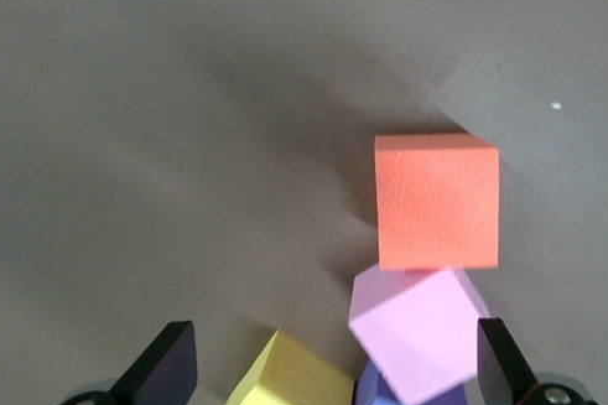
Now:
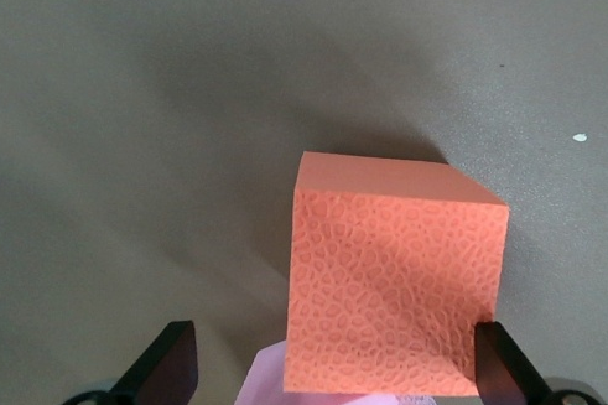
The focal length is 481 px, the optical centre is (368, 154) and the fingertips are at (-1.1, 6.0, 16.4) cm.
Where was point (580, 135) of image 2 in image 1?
[556, 105]
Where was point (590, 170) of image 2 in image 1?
[566, 127]
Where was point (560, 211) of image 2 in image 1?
[548, 156]
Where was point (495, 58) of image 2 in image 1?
[494, 59]
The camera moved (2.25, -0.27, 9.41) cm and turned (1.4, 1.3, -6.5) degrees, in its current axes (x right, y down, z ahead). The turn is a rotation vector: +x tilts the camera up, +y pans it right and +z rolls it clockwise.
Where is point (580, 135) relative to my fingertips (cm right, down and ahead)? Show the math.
Same point in image 1: (556, 105)
Lens distortion: small
Corrected for the turn = (556, 105) rotated by (-1.4, -1.3, 6.5) degrees = (547, 138)
Shift in x = 547 − 580 = -33 px
Pixels from centre = 547 − 368 = 179 px
Depth = (focal length × move right − pixels from centre × move ahead) ÷ shift = (481 × 2.25 − 179 × 9.41) ÷ (-33) = (1082.25 − 1684.39) ÷ (-33) = -602.14 ÷ (-33) = 18.2 cm
Right of the camera = (x − centre x) × depth ÷ focal length = (580 − 368) × 18.2 ÷ 481 = 8.0 cm
Down from the camera = (y − centre y) × depth ÷ focal length = (135 − 154) × 18.2 ÷ 481 = -0.7 cm
Offset = (right, down, depth) − fingertips = (8.0, -0.7, 18.2) − (-1.1, 6.0, 16.4) = (9.1, -6.7, 1.8) cm
Between the fingers? no
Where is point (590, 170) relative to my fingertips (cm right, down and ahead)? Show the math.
Same point in image 1: (566, 127)
Lens distortion: small
Corrected for the turn = (566, 127) rotated by (-1.4, -1.3, 6.5) degrees = (554, 161)
Shift in x = 554 − 590 = -36 px
Pixels from centre = 554 − 368 = 186 px
Depth = (focal length × move right − pixels from centre × move ahead) ÷ shift = (481 × 2.25 − 186 × 9.41) ÷ (-36) = (1082.25 − 1750.26) ÷ (-36) = -668.01 ÷ (-36) = 18.6 cm
Right of the camera = (x − centre x) × depth ÷ focal length = (590 − 368) × 18.6 ÷ 481 = 8.6 cm
Down from the camera = (y − centre y) × depth ÷ focal length = (170 − 154) × 18.6 ÷ 481 = 0.6 cm
Offset = (right, down, depth) − fingertips = (8.6, 0.6, 18.6) − (-1.1, 6.0, 16.4) = (9.7, -5.4, 2.2) cm
Between the fingers? no
